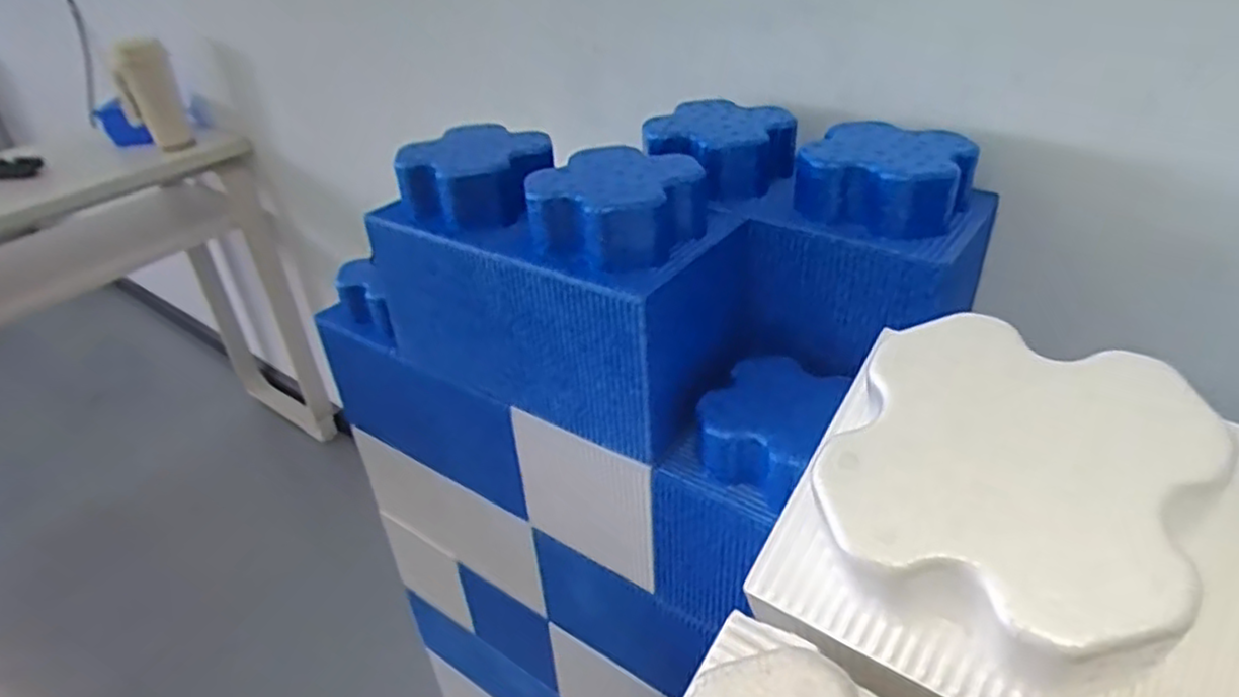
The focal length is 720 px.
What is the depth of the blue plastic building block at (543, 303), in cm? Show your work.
Edge pixels: (371, 212), (728, 362)
Actual span ≈ 33.3 cm
Span in the image = √((728 - 371)² + (362 - 212)²) = 387 px
Distance = focal length × actual span / span in the image = 720 × 33.3 / 387 = 62.0 cm
